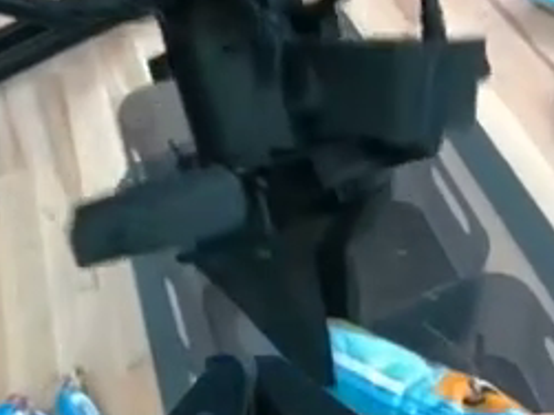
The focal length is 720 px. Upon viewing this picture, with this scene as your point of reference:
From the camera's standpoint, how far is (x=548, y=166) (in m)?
0.543

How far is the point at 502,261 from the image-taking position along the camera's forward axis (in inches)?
19.88

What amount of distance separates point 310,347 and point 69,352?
0.324 meters

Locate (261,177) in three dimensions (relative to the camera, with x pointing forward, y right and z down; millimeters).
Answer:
(272, -7, -11)

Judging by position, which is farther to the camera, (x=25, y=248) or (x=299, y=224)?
(x=25, y=248)

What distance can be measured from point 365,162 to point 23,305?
40.8 centimetres

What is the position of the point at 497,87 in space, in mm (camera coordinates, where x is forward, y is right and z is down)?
(601, 171, -93)

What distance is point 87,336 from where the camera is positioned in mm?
556

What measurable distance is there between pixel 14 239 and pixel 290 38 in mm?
453

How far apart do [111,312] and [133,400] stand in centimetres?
8.4

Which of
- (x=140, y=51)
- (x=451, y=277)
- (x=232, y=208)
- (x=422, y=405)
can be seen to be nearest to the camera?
(x=232, y=208)

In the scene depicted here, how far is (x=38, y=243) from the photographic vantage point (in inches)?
24.89

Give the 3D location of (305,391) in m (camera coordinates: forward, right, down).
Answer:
(0.091, 0.003, 0.023)

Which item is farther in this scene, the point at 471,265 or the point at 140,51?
the point at 140,51

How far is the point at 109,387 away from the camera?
522 mm

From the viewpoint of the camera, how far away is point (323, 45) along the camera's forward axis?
267 mm

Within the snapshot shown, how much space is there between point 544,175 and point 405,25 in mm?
208

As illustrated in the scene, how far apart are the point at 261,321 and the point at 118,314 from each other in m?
0.298

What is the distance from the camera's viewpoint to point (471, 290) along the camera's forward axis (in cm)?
49.5

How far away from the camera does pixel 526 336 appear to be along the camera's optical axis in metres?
0.468

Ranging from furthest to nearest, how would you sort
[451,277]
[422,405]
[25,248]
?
[25,248] → [451,277] → [422,405]

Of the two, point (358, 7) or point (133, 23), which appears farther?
point (133, 23)

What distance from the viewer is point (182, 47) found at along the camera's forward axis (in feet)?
0.904
